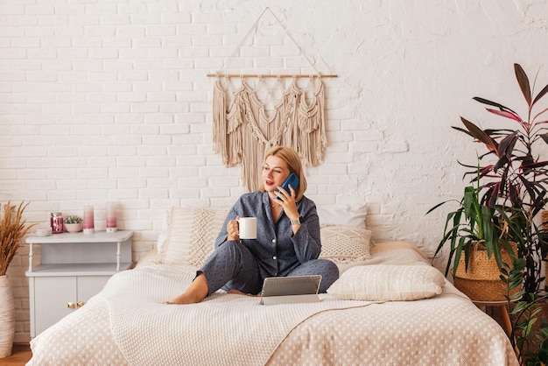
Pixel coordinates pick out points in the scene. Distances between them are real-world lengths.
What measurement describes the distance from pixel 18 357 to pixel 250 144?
1915 millimetres

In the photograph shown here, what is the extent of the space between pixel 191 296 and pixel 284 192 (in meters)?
0.71

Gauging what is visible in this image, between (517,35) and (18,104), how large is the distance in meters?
3.28

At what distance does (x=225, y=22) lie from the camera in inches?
152

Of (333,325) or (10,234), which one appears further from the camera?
(10,234)

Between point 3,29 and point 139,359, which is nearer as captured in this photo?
point 139,359

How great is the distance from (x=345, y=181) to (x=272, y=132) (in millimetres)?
578

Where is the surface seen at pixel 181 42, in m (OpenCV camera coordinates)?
(-0.60, -0.92, 3.86)

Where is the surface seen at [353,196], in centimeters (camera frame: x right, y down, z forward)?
(52, 9, 391)

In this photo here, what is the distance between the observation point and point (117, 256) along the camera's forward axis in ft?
11.8

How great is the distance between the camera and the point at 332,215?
12.3 feet

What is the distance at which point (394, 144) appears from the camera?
388cm

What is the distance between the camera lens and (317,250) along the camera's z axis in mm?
2818

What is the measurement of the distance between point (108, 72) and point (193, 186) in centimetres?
93

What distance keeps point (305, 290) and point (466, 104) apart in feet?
6.73

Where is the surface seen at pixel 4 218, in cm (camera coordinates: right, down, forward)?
(-161, 21, 354)

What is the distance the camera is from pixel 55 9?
151 inches

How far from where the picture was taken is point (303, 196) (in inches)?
119

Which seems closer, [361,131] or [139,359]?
[139,359]

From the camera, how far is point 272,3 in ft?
12.7

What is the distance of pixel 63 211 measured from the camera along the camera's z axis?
388cm
